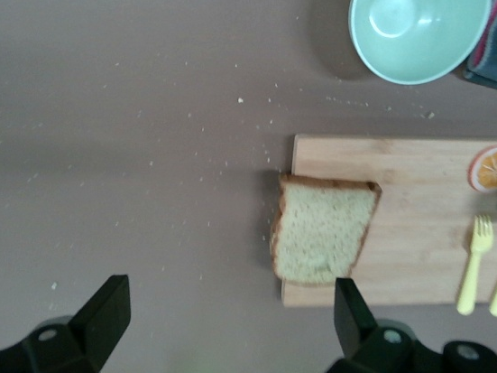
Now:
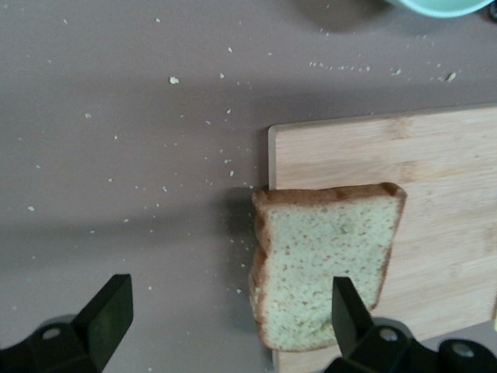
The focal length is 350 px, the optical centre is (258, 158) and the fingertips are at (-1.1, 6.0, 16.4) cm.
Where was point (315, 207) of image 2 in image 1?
[316, 189]
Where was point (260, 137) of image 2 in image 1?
[289, 140]
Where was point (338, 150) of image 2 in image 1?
[339, 155]
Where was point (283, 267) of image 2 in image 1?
[292, 224]
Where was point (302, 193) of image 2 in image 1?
[310, 179]
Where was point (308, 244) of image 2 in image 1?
[310, 212]
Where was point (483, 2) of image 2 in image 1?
[436, 75]
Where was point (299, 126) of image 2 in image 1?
[314, 136]
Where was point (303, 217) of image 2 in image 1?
[308, 194]
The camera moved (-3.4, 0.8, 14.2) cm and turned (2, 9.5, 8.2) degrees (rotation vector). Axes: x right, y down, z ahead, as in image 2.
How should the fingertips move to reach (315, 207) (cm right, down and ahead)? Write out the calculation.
Match in image 1: (316, 189)
Lens distortion: small
With the camera's turn undone = (316, 189) rotated by (-2, -9.5, -8.2) degrees = (262, 196)
Shift in x = 262 - 315 = -53 px
Pixels from centre = 262 - 258 = 4 px
Depth = (focal length * move right - pixels from centre * move ahead) / shift = (350 * (-3.4) - 4 * 14.2) / (-53) = (-1190 - 56.8) / (-53) = -1246.8 / (-53) = 23.5 cm
Right of the camera = (x - centre x) * depth / focal length = (315 - 258) * 23.5 / 350 = 3.8 cm
Down from the camera = (y - centre y) * depth / focal length = (207 - 158) * 23.5 / 350 = 3.3 cm
Offset = (right, down, depth) - fingertips = (3.8, 3.3, 23.5) - (-1.1, 6.0, 16.4) = (4.9, -2.7, 7.1) cm
Would closing now pinch that exact spot? no
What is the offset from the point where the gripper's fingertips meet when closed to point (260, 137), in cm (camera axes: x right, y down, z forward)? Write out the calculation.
Match in image 1: (289, 140)
Lens distortion: small
With the camera's turn undone = (289, 140) rotated by (-2, -9.5, -8.2) degrees = (229, 152)
Shift in x = 229 - 260 = -31 px
Pixels from centre = 229 - 258 = -29 px
Depth = (focal length * move right - pixels from centre * move ahead) / shift = (350 * (-3.4) - (-29) * 14.2) / (-31) = (-1190 - (-411.8)) / (-31) = -778.2 / (-31) = 25.1 cm
Right of the camera = (x - centre x) * depth / focal length = (260 - 258) * 25.1 / 350 = 0.1 cm
Down from the camera = (y - centre y) * depth / focal length = (137 - 158) * 25.1 / 350 = -1.5 cm
Offset = (right, down, depth) - fingertips = (0.1, -1.5, 25.1) - (-1.1, 6.0, 16.4) = (1.2, -7.5, 8.7) cm
Would closing now pinch that exact spot? no
